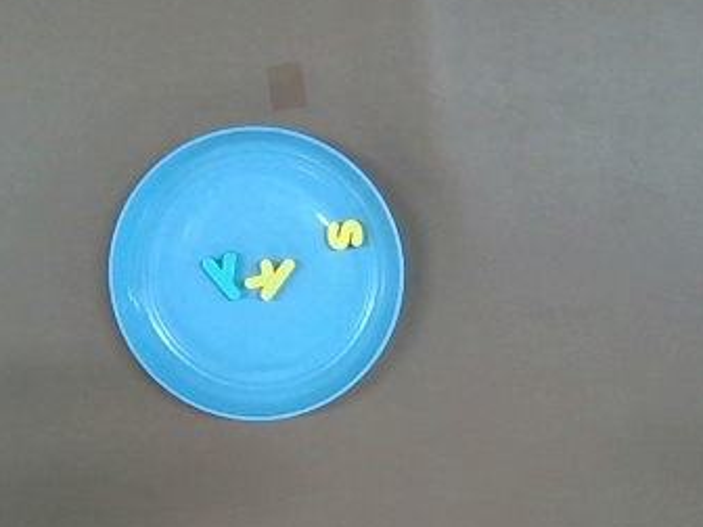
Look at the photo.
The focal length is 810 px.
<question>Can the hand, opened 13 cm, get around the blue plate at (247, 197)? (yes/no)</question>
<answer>no</answer>
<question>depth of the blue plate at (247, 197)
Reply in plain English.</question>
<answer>Its depth is about 55.6 cm.</answer>
